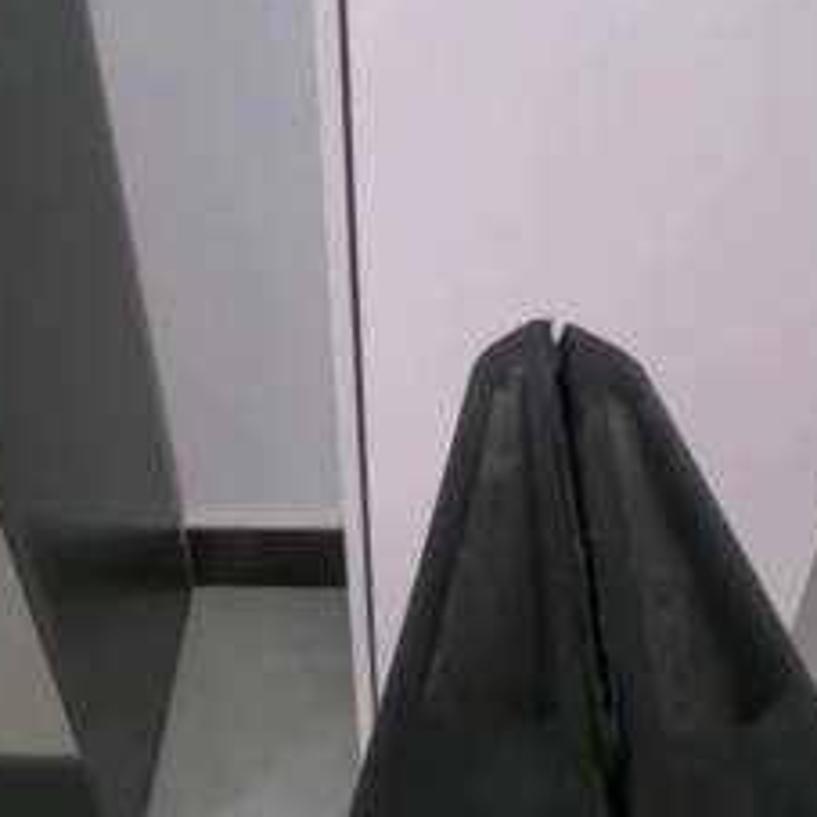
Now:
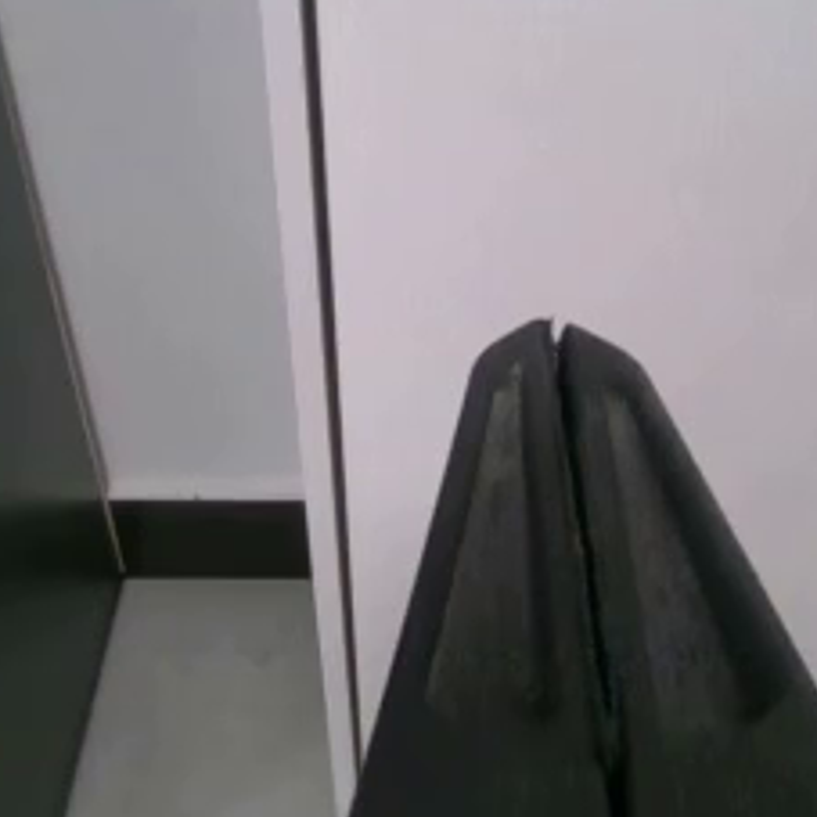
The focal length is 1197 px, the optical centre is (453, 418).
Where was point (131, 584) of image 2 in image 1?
[198, 591]
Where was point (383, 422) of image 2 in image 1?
[400, 503]
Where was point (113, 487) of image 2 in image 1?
[188, 517]
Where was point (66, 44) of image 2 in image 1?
[177, 217]
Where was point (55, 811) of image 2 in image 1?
[153, 758]
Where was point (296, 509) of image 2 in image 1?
[328, 535]
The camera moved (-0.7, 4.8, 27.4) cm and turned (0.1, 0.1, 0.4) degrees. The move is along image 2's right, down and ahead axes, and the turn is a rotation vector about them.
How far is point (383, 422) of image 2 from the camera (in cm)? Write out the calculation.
In image 1: (400, 503)
Lens distortion: small
Corrected for the turn = (400, 503) rotated by (-0.1, -0.1, -0.4) degrees = (399, 505)
Parallax in y = 505 - 422 = 83 px
Pixels from centre = 505 - 418 = 87 px
Depth = (focal length × move down - pixels from centre × move ahead) / parallax = (1197 × 4.8 - 87 × 27.4) / 83 = (5745.6 - 2383.8) / 83 = 3361.8 / 83 = 40.5 cm
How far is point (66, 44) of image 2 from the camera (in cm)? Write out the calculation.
In image 1: (177, 217)
Lens distortion: small
Corrected for the turn = (177, 217) rotated by (-0.1, -0.1, -0.4) degrees = (173, 221)
Parallax in y = 221 - 44 = 177 px
Pixels from centre = 221 - 418 = -197 px
Depth = (focal length × move down - pixels from centre × move ahead) / parallax = (1197 × 4.8 - (-197) × 27.4) / 177 = (5745.6 - (-5397.8)) / 177 = 11143.4 / 177 = 63.0 cm
